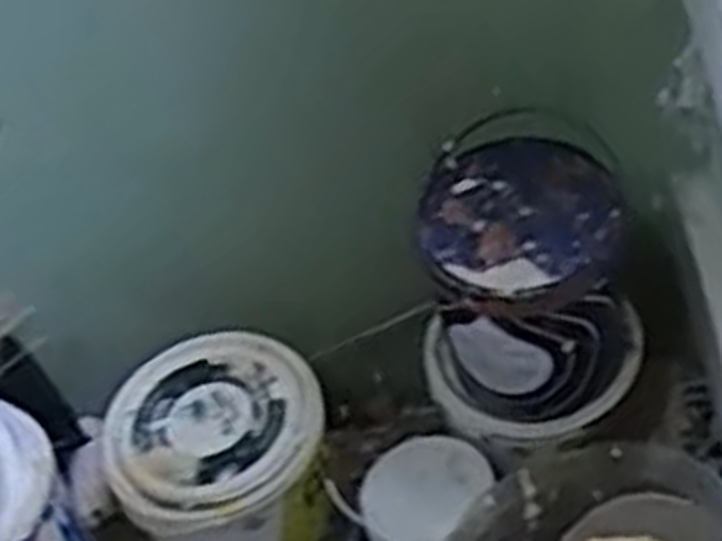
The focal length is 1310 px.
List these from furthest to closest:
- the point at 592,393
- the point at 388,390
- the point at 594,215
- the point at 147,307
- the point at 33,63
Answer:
the point at 147,307
the point at 388,390
the point at 33,63
the point at 592,393
the point at 594,215

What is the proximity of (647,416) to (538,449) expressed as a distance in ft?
0.752

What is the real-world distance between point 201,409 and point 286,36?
1.415 feet

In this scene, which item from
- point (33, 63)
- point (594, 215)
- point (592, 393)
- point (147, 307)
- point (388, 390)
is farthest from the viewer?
point (147, 307)

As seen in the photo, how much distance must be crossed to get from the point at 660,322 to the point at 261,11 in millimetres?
485

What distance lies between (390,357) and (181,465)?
0.913 feet

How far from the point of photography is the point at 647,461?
992mm

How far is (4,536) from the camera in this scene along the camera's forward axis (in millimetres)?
1042

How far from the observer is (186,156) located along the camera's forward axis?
139.5 cm

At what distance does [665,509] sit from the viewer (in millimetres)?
986

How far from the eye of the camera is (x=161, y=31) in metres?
1.231

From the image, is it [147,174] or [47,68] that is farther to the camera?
[147,174]

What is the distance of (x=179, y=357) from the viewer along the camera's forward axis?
1.114m

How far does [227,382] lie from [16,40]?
0.328 metres

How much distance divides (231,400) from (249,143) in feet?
1.354

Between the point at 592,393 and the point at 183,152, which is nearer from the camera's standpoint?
the point at 592,393

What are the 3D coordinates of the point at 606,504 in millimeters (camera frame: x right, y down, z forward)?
(187, 179, 985)

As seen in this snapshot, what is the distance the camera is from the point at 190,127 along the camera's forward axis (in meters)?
1.366

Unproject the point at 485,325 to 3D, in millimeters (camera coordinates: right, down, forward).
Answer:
(89, 40, 940)

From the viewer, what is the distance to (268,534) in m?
1.115

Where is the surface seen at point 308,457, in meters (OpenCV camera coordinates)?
(-0.040, 0.149, 1.053)

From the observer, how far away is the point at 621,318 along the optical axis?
1.041 meters

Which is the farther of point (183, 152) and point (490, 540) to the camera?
point (183, 152)
